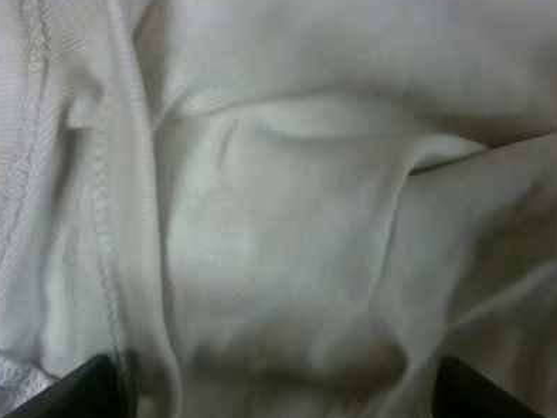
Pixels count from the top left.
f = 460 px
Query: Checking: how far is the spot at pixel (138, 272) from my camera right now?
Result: 9.3 centimeters
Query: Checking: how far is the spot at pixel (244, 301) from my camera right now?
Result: 10.1 centimeters
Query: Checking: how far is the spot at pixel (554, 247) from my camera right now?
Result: 11.7 centimeters
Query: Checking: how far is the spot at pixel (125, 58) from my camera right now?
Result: 8.6 centimeters
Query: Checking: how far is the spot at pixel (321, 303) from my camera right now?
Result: 10.5 centimeters
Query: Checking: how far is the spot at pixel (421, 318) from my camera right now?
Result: 11.2 centimeters
